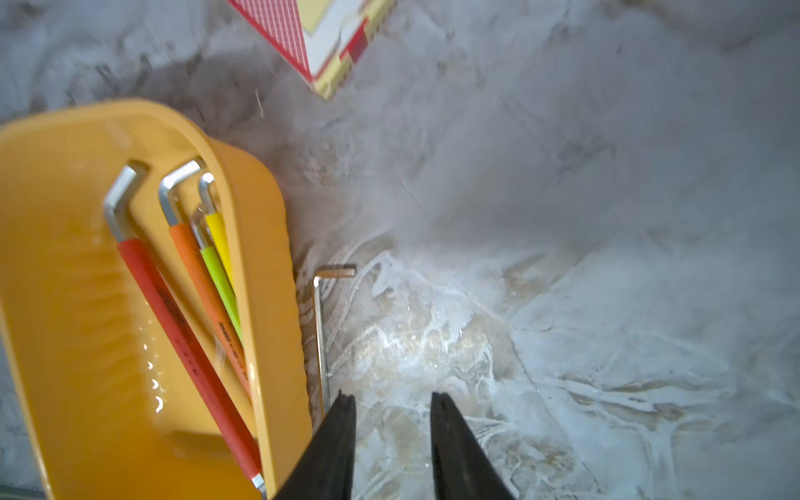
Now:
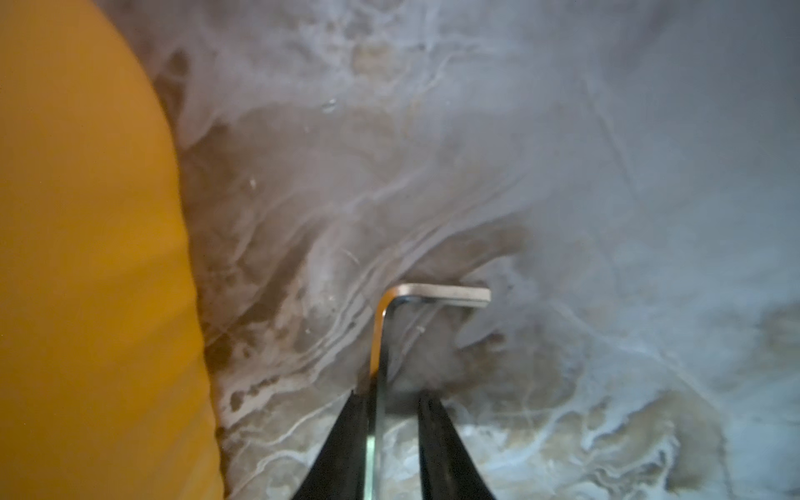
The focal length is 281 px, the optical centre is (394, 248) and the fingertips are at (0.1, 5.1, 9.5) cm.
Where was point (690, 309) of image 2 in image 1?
[470, 270]
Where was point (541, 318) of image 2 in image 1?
[407, 279]
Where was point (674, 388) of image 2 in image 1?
[477, 313]
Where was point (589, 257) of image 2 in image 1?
[420, 249]
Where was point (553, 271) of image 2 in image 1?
[407, 256]
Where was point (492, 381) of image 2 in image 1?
[392, 314]
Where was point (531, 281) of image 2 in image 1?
[399, 261]
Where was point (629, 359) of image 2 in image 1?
[451, 298]
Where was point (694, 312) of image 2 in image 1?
[473, 272]
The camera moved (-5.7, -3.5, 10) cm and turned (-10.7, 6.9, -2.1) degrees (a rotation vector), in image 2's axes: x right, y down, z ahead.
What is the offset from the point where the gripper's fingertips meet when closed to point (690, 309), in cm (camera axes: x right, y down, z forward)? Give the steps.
Match in image 1: (470, 270)
Lens distortion: small
With the camera's turn undone = (470, 270) rotated by (10.7, -6.9, 2.1) degrees = (435, 220)
Shift in x = 435 − 690 = -255 px
Pixels from centre = 435 − 394 = 41 px
Depth = (focal length × move right − pixels from centre × move ahead) / shift = (281 × (-5.7) − 41 × 10) / (-255) = (-1601.7 − 410) / (-255) = -2011.7 / (-255) = 7.9 cm
Right of the camera = (x − centre x) × depth / focal length = (690 − 394) × 7.9 / 281 = 8.3 cm
Down from the camera = (y − centre y) × depth / focal length = (309 − 248) × 7.9 / 281 = 1.7 cm
Offset = (right, down, depth) − fingertips = (8.3, 1.7, 7.9) − (0.1, 5.1, 9.5) = (8.2, -3.4, -1.6) cm
Would the fingertips close on that exact spot? no
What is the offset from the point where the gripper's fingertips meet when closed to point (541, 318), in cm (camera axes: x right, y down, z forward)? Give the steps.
Match in image 1: (407, 279)
Lens distortion: small
With the camera's turn undone = (407, 279) rotated by (10.7, -6.9, 2.1) degrees = (373, 226)
Shift in x = 373 − 541 = -168 px
Pixels from centre = 373 − 394 = -21 px
Depth = (focal length × move right − pixels from centre × move ahead) / shift = (281 × (-5.7) − (-21) × 10) / (-168) = (-1601.7 − (-210)) / (-168) = -1391.7 / (-168) = 8.3 cm
Right of the camera ≈ 4.3 cm
Down from the camera ≈ 1.9 cm
Offset = (right, down, depth) − fingertips = (4.3, 1.9, 8.3) − (0.1, 5.1, 9.5) = (4.2, -3.2, -1.2) cm
Would the fingertips close on that exact spot? no
